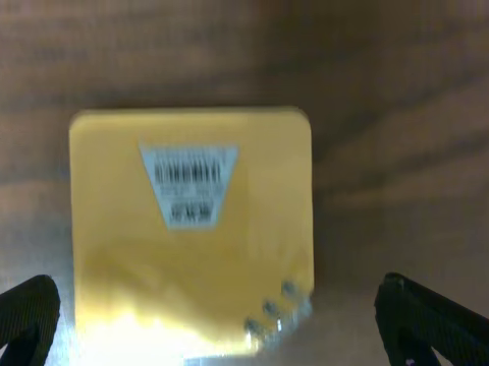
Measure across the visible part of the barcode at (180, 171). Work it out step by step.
Actual span ≈ 2.1 cm
Opposite edges: (155, 171), (220, 171)
Apparent span = 220 − 155 = 65 px
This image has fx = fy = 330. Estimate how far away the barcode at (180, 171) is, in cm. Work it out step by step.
Depth = focal length × actual span / apparent span = 330 × 2.1 / 65 = 10.7 cm
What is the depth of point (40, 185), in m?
0.12
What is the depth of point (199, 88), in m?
0.12
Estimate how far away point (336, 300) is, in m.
0.12
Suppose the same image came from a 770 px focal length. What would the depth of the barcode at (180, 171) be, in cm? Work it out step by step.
Depth = focal length × actual span / apparent span = 770 × 2.1 / 65 = 24.9 cm
